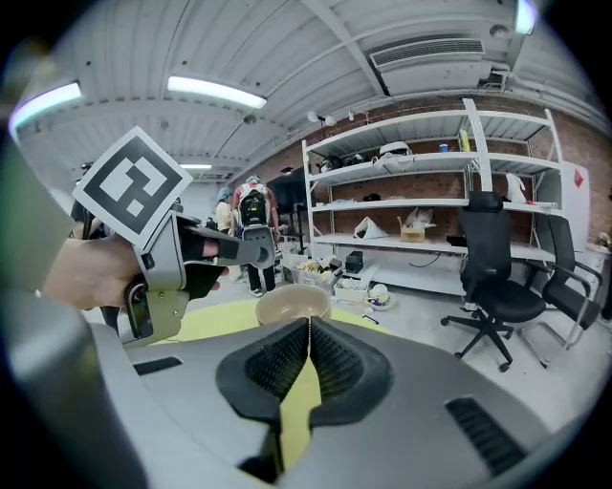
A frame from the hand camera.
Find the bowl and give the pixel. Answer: (293, 307)
